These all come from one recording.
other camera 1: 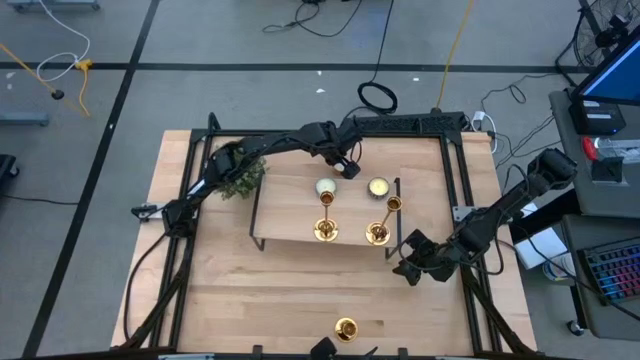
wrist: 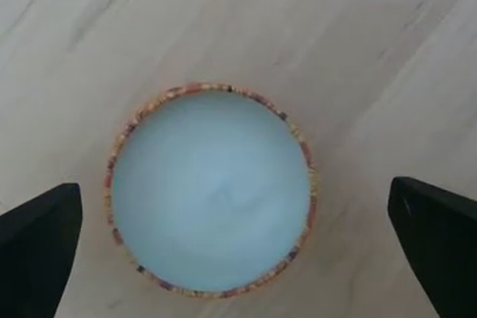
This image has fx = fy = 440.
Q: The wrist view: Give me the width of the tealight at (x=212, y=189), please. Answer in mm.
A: 58
